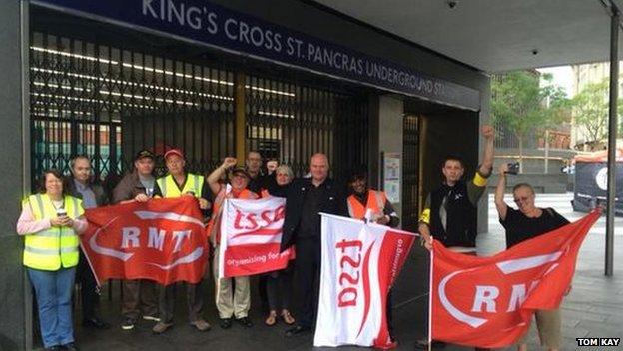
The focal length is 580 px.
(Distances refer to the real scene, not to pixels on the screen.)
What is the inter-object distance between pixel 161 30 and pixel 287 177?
6.36 ft

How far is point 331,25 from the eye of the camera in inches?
324

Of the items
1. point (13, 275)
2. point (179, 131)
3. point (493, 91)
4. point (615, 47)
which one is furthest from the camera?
point (493, 91)

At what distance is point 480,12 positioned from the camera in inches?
328

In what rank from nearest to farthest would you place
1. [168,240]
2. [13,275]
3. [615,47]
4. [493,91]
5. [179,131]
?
[13,275], [168,240], [179,131], [615,47], [493,91]

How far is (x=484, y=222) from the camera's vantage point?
13.9 m

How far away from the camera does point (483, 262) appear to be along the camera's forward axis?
15.0 ft

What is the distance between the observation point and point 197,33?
583 centimetres

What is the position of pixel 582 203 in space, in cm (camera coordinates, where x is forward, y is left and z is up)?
(1989, -933, -96)

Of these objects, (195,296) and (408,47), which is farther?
(408,47)

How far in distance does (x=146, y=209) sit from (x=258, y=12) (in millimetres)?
2834

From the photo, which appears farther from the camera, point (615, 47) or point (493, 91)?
point (493, 91)

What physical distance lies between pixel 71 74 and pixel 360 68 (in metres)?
3.99

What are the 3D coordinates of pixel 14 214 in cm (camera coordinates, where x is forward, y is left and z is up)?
(469, 241, -32)

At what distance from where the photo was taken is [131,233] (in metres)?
5.52

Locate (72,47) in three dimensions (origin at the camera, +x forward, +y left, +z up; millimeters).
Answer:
(5992, 2480, 1326)

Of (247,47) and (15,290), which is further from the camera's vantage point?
(247,47)

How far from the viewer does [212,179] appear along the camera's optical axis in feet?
18.5

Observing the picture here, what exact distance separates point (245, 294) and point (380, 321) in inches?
60.0

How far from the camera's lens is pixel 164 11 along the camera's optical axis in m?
5.50

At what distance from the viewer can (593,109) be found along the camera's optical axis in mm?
39406

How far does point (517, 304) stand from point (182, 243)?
310 cm

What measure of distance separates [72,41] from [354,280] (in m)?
3.78
